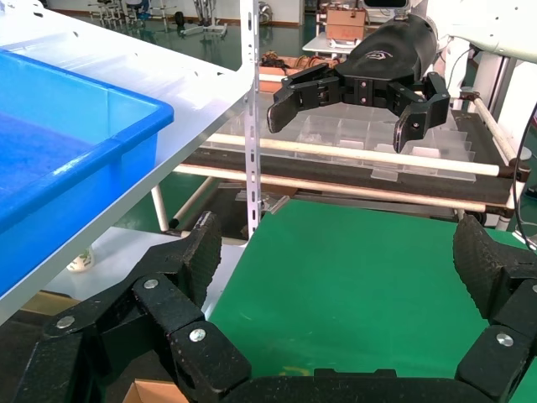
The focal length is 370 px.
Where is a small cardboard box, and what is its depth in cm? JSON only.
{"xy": [344, 20], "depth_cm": 324.9}
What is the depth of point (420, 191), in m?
0.954
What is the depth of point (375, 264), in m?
0.685
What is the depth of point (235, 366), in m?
0.078
